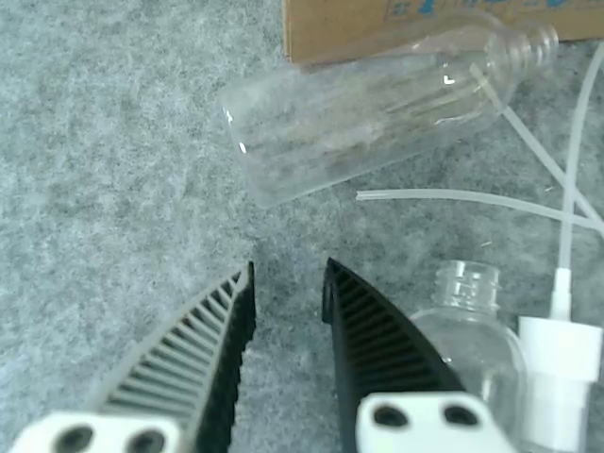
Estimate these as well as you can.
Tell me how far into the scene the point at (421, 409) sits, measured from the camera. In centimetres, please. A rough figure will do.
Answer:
about 8 centimetres
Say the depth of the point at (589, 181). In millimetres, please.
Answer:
about 168 millimetres
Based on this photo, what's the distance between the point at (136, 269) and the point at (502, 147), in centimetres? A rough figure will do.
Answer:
about 16 centimetres
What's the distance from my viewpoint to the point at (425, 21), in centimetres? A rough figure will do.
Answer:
about 17 centimetres
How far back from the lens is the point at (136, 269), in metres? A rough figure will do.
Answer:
about 0.17 metres
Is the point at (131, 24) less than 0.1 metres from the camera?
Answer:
no
